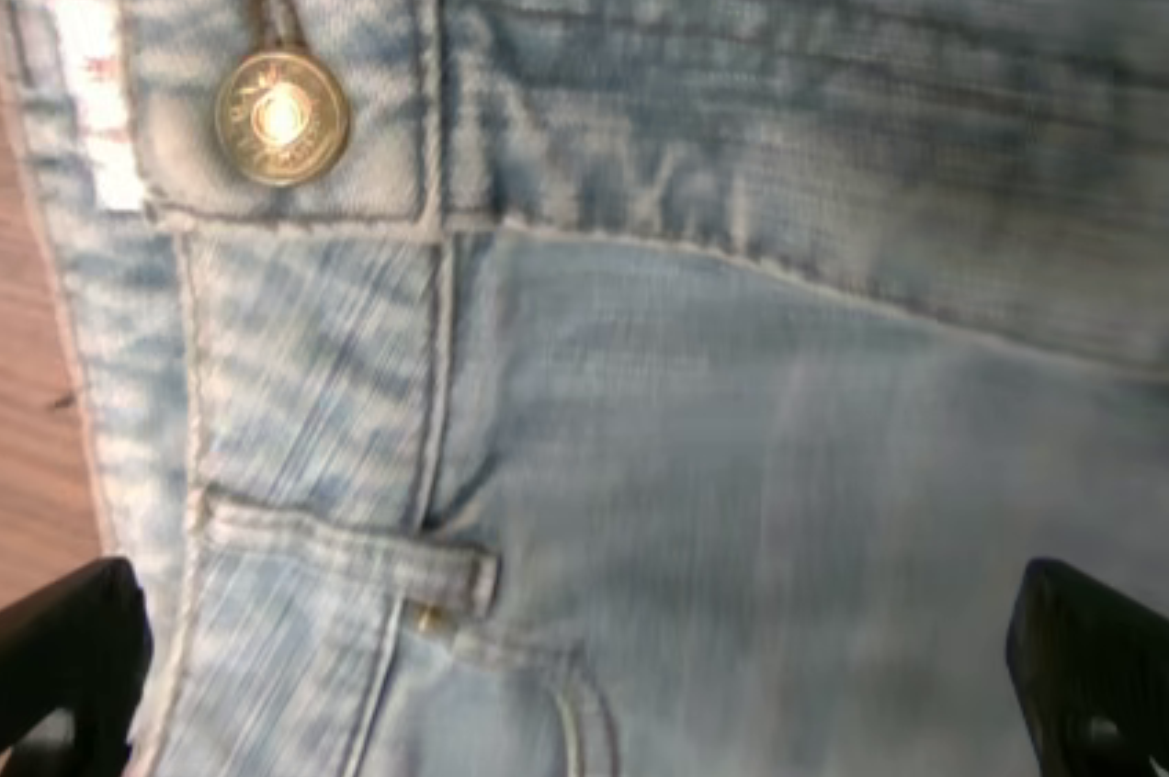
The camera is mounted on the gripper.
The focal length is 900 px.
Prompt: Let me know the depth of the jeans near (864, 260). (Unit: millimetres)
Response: approximately 137 millimetres

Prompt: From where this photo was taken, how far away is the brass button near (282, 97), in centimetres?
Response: approximately 12.9 centimetres

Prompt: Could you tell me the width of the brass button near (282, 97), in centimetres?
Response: approximately 2.0 centimetres

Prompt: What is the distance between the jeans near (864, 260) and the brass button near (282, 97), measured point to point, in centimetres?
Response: approximately 9.0 centimetres

